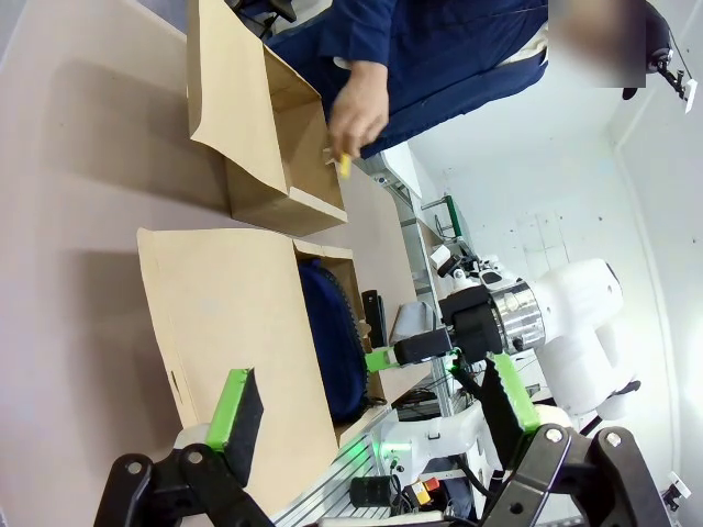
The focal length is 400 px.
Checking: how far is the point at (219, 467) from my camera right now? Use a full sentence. The point at (219, 467) is at a depth of 8.9 cm.
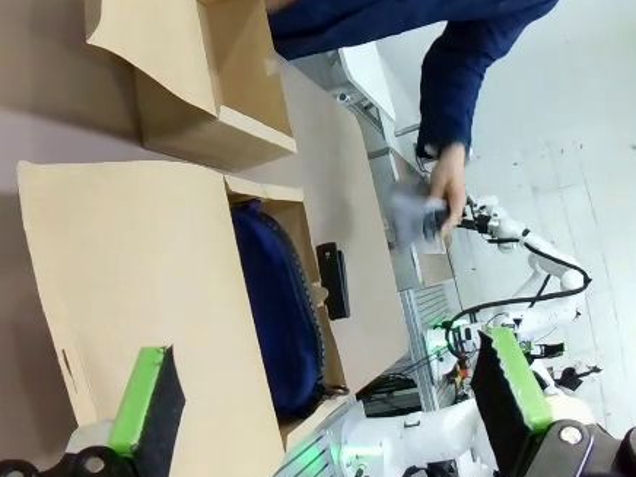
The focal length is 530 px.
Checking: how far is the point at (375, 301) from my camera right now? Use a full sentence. The point at (375, 301) is at a depth of 111.1 cm.
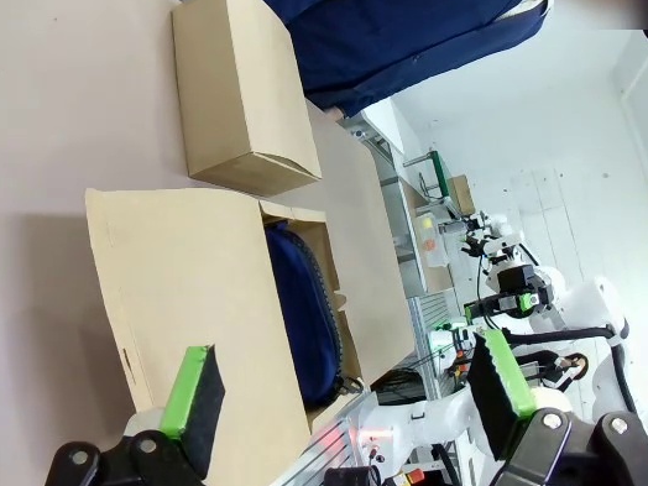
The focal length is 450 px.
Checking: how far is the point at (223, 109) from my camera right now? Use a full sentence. The point at (223, 109) is at a depth of 46.1 cm.
